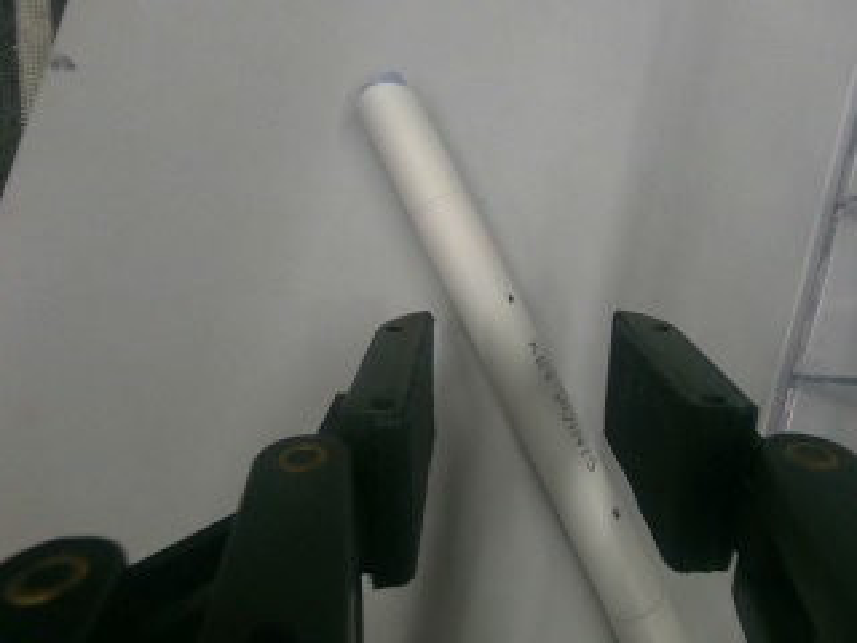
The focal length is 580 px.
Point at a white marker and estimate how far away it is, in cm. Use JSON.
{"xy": [403, 135], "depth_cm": 11.9}
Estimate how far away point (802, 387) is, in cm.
13.2
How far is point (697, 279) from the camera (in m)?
0.13
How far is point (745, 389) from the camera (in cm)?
13.1
